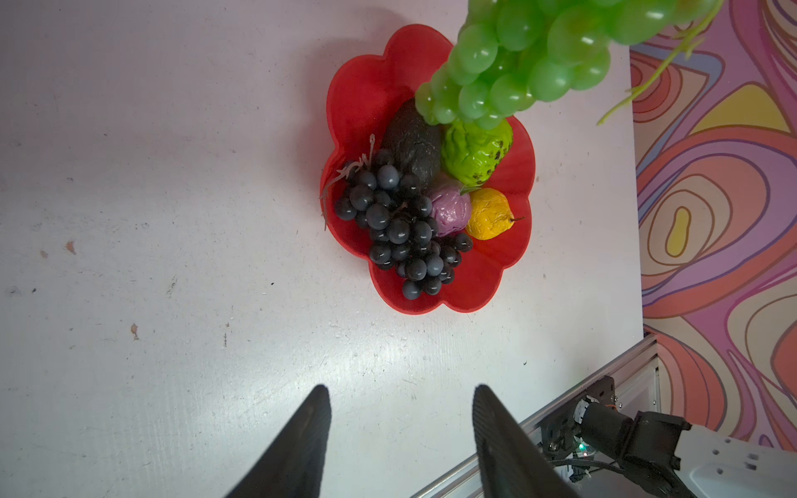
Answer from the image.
the lime-green lumpy fruit seen at <474, 147> vertical displacement from end effector boresight, wrist camera = up: 46 mm
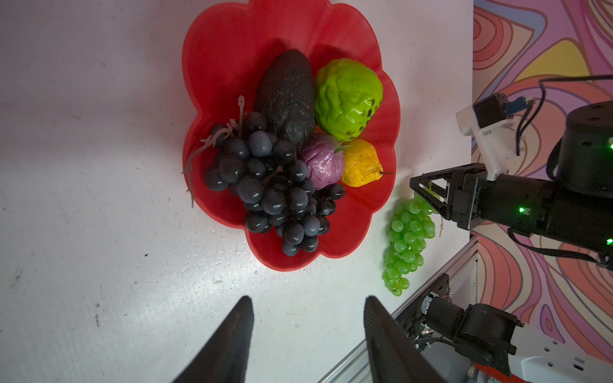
the red scalloped fruit bowl seen at <237, 36> vertical displacement from end effector boresight, wrist camera = up: 112 mm
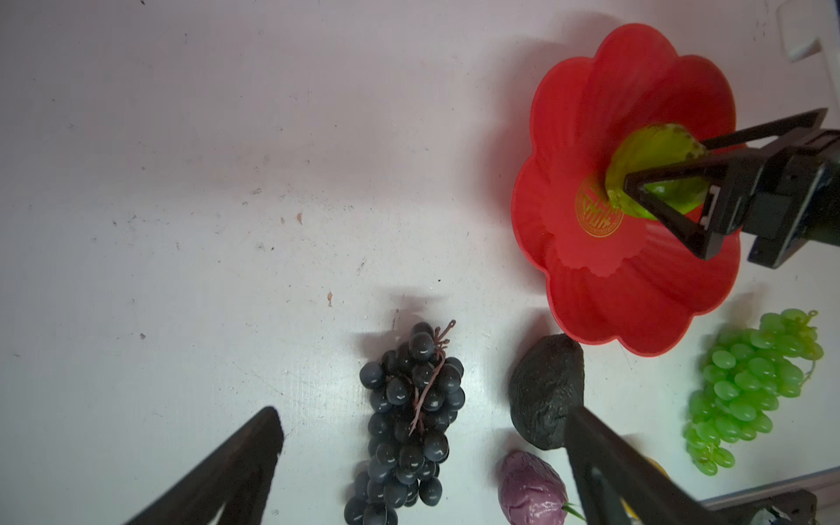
the lime-green lumpy fruit seen at <660, 145> vertical displacement from end effector boresight, wrist camera = up: 58 mm
